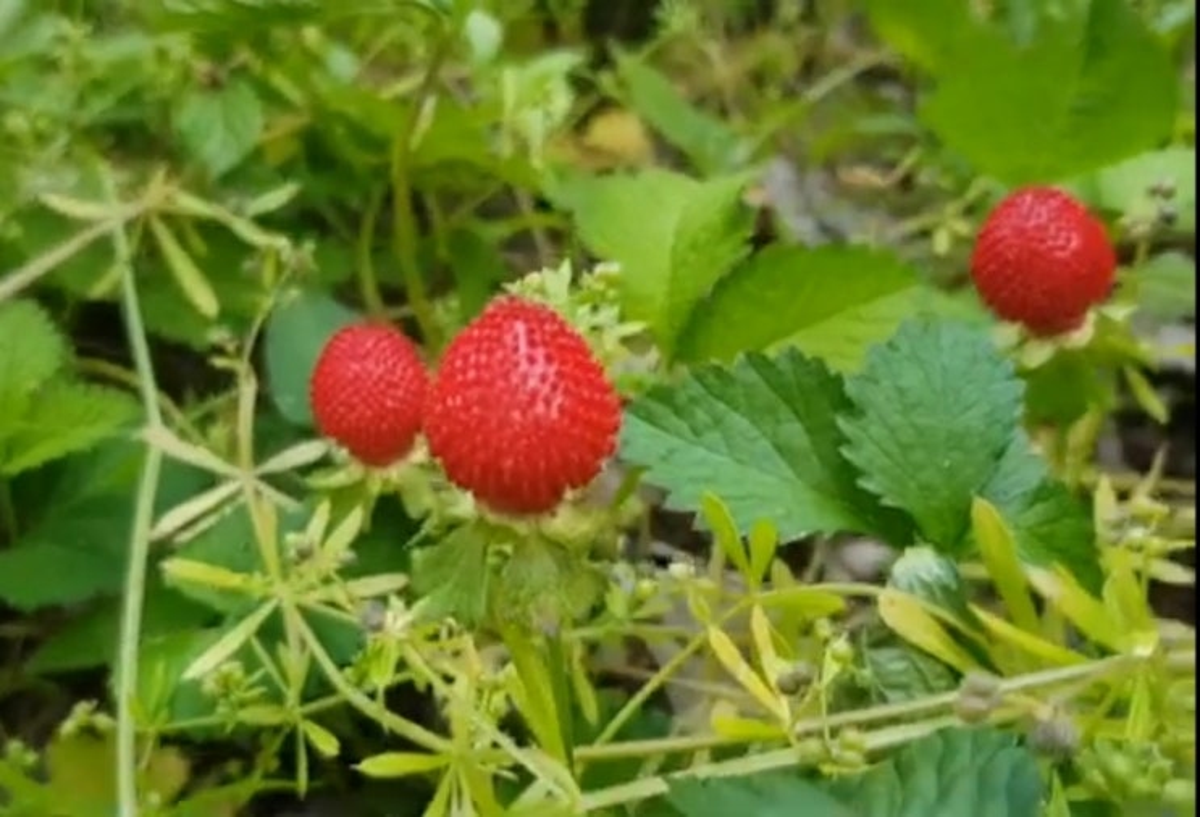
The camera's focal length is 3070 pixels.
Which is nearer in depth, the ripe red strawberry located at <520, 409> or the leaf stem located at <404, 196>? The ripe red strawberry.
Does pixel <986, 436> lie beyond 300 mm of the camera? No.
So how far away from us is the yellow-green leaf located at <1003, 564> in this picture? 197 mm.
